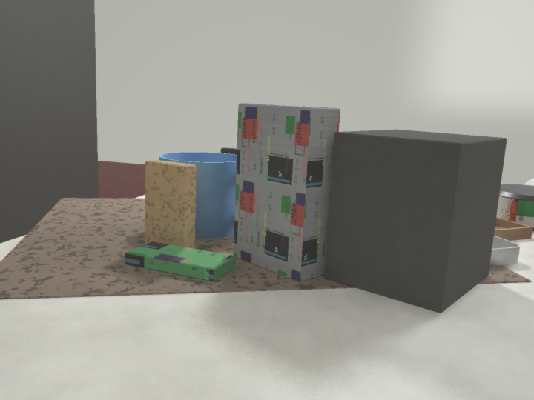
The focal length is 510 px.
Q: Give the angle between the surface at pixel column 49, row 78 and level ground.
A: approx. 90°
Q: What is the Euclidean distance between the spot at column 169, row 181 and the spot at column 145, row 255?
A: approx. 2 in
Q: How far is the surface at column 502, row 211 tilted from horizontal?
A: approx. 90°
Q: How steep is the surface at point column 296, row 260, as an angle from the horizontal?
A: approx. 90°
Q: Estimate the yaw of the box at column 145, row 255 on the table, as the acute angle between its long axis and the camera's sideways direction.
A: approx. 23°
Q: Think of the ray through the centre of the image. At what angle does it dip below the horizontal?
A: approx. 11°
